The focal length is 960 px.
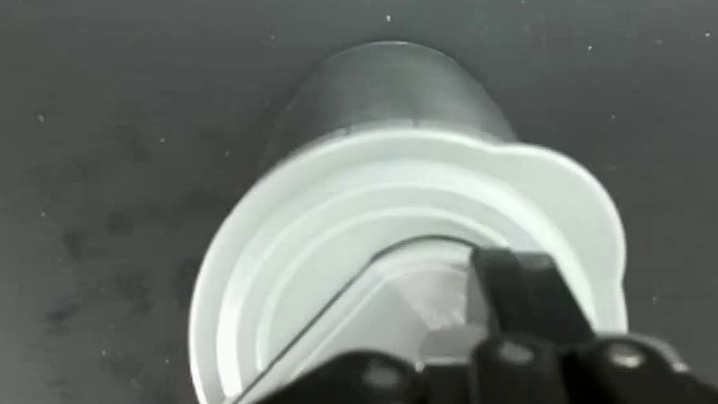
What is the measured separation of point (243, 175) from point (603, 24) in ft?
0.55

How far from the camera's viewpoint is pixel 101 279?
0.44 meters

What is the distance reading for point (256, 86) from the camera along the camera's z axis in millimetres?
417

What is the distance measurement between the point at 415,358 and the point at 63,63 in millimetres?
286

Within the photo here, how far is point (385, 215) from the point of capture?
0.18m

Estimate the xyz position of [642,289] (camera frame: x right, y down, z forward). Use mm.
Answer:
(128, 40, 436)

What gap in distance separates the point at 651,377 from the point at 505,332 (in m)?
0.02

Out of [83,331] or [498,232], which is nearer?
[498,232]

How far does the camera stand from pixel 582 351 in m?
0.13

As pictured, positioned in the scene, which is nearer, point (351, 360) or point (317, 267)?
point (351, 360)

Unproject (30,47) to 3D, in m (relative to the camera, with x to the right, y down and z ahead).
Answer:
(-0.142, -0.067, 0.414)

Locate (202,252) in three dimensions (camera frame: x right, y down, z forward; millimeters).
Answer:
(-72, 23, 435)

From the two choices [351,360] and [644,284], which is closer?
[351,360]

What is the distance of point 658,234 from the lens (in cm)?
43.1

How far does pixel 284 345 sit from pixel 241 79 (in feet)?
0.81

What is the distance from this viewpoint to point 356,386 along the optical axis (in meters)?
0.12

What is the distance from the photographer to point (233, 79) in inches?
16.41

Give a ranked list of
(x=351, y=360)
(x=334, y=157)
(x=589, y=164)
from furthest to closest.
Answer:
1. (x=589, y=164)
2. (x=334, y=157)
3. (x=351, y=360)

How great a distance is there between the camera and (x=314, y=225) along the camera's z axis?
18.2 centimetres

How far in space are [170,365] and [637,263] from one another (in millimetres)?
219

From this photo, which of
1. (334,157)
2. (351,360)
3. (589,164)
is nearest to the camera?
(351,360)

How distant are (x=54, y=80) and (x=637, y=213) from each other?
26.4 cm

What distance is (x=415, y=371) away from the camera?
0.12 metres
